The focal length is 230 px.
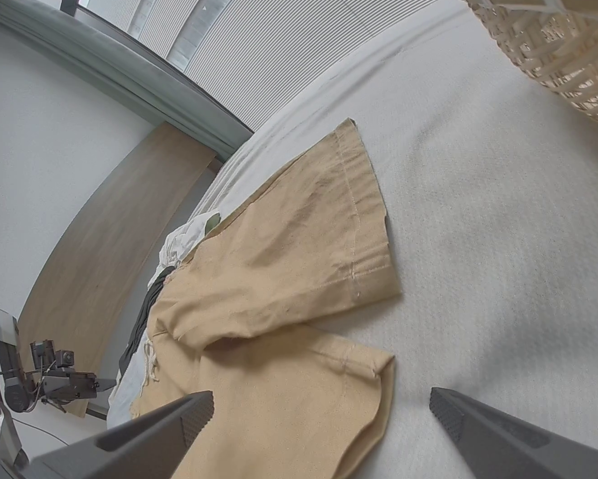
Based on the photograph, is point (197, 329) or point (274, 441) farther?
point (197, 329)

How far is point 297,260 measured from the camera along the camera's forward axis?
0.549 ft

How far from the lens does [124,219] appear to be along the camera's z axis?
0.972 metres

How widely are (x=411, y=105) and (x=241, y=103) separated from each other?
4.322 feet

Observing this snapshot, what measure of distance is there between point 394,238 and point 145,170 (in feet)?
4.476

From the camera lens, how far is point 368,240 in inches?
4.80

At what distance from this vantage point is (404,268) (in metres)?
0.104

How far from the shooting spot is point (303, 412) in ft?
0.312

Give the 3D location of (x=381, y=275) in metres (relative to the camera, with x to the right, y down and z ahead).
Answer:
(0.038, 0.016, 0.102)

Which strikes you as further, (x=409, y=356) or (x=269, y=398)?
(x=269, y=398)

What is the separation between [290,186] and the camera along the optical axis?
290 millimetres

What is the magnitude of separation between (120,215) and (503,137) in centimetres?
128.4

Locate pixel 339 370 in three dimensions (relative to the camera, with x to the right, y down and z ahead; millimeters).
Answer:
(18, 60, 96)

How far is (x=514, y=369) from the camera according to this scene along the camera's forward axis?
46mm

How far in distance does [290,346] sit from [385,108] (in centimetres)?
24.3

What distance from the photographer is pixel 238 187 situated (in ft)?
1.883

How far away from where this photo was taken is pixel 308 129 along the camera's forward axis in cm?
39.6

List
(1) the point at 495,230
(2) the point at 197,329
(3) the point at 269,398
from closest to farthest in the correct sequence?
(1) the point at 495,230 → (3) the point at 269,398 → (2) the point at 197,329

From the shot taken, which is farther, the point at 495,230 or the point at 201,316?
the point at 201,316

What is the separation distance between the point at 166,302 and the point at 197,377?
18.3 centimetres

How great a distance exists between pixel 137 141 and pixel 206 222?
112.8cm

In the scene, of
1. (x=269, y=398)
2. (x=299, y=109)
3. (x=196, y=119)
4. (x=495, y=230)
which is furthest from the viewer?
(x=196, y=119)

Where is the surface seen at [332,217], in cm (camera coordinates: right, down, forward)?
(2.4, -1.6, 16.9)
